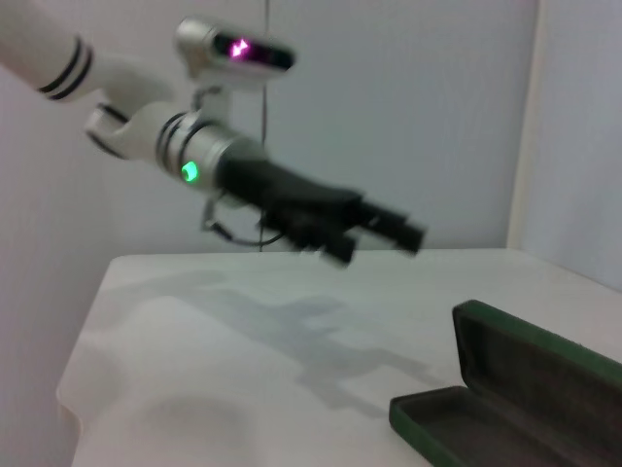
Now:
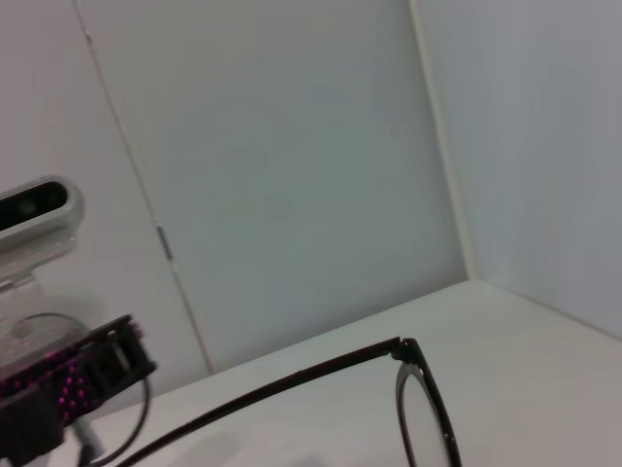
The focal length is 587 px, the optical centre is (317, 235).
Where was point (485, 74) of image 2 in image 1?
[581, 51]
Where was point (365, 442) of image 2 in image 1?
[402, 312]
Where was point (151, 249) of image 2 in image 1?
[242, 114]
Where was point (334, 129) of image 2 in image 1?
[430, 66]
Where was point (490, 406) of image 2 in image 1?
[516, 315]
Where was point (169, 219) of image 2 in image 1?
[267, 92]
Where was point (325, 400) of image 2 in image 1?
[362, 283]
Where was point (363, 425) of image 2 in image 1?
[400, 303]
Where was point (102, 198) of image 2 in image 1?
hidden
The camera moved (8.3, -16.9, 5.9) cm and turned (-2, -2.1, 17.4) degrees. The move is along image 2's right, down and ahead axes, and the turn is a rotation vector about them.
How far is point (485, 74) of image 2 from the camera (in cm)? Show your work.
Match in image 1: (581, 51)
Lens distortion: small
Without the rotation = (581, 51) rotated by (2, 2.1, -17.4) degrees = (538, -51)
Disparity in y = -51 - 74 = -125 px
Pixels from centre = -51 - 235 = -286 px
Depth = (focal length × move down - pixels from centre × move ahead) / disparity = (587 × (-16.9) - (-286) × 5.9) / (-125) = (-9920.3 - (-1687.4)) / (-125) = -8232.9 / (-125) = 65.9 cm
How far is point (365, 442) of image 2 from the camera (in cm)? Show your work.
Match in image 1: (402, 312)
Lens distortion: small
Without the rotation = (402, 312) rotated by (2, 2.1, -17.4) degrees = (440, 260)
Disparity in y = 260 - 442 = -182 px
Pixels from centre = 260 - 235 = 25 px
Depth = (focal length × move down - pixels from centre × move ahead) / disparity = (587 × (-16.9) - 25 × 5.9) / (-182) = (-9920.3 - 147.5) / (-182) = -10067.8 / (-182) = 55.3 cm
